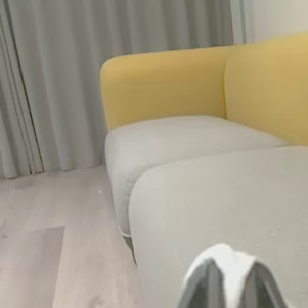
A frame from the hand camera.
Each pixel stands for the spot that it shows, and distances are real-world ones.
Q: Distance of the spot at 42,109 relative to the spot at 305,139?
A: approx. 220 centimetres
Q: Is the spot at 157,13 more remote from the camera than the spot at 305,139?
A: yes
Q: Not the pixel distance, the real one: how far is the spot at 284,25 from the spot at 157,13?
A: approx. 109 centimetres
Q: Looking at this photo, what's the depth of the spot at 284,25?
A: approx. 255 centimetres
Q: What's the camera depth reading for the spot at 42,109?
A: approx. 344 centimetres
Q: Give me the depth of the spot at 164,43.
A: approx. 344 centimetres
